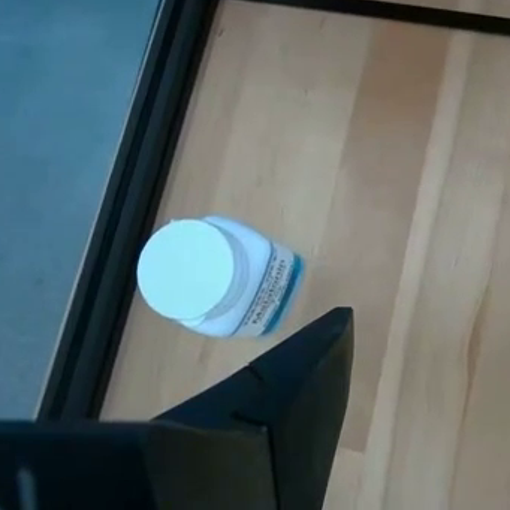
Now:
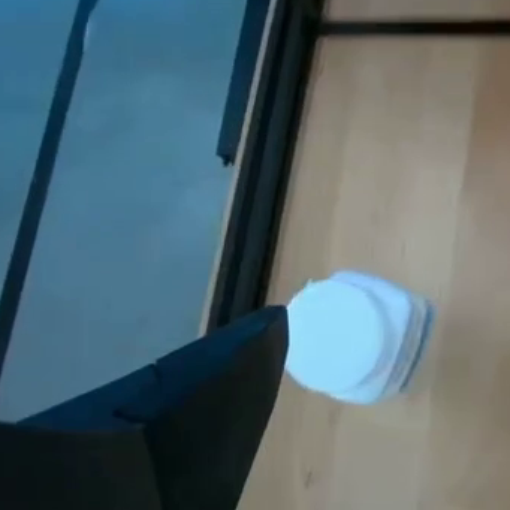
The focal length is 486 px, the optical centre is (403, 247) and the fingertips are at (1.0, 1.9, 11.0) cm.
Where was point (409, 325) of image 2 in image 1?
[267, 269]
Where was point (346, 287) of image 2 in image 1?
[206, 226]
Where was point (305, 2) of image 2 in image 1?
out of view
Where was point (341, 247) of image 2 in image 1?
[225, 198]
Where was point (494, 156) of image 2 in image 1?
[374, 128]
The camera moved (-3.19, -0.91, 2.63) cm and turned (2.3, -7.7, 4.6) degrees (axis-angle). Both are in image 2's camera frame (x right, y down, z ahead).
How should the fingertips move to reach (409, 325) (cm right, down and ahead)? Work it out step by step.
Same point in image 1: (267, 269)
Lens distortion: small
Without the rotation = (267, 269) rotated by (-2.3, 7.7, -4.6) degrees = (338, 296)
Shift in x = 338 − 409 = -71 px
Pixels from centre = 338 − 403 = -65 px
Depth = (focal length × move right − pixels from centre × move ahead) ÷ shift = (486 × (-3.19) − (-65) × 2.63) ÷ (-71) = (-1550.34 − (-170.95)) ÷ (-71) = -1379.39 ÷ (-71) = 19.4 cm
Right of the camera = (x − centre x) × depth ÷ focal length = (409 − 403) × 19.4 ÷ 486 = 0.2 cm
Down from the camera = (y − centre y) × depth ÷ focal length = (325 − 247) × 19.4 ÷ 486 = 3.1 cm
Offset = (right, down, depth) − fingertips = (0.2, 3.1, 19.4) − (1.0, 1.9, 11.0) = (-0.8, 1.2, 8.4) cm
Is that point where the fingertips would close? no
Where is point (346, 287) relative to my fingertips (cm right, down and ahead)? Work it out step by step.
Same point in image 1: (206, 226)
Lens distortion: small
Without the rotation = (206, 226) rotated by (-2.3, 7.7, -4.6) degrees = (278, 259)
Shift in x = 278 − 346 = -68 px
Pixels from centre = 278 − 403 = -125 px
Depth = (focal length × move right − pixels from centre × move ahead) ÷ shift = (486 × (-3.19) − (-125) × 2.63) ÷ (-68) = (-1550.34 − (-328.75)) ÷ (-68) = -1221.59 ÷ (-68) = 18.0 cm
Right of the camera = (x − centre x) × depth ÷ focal length = (346 − 403) × 18.0 ÷ 486 = -2.1 cm
Down from the camera = (y − centre y) × depth ÷ focal length = (287 − 247) × 18.0 ÷ 486 = 1.5 cm
Offset = (right, down, depth) − fingertips = (-2.1, 1.5, 18.0) − (1.0, 1.9, 11.0) = (-3.1, -0.4, 7.0) cm
Is that point where the fingertips would close? no
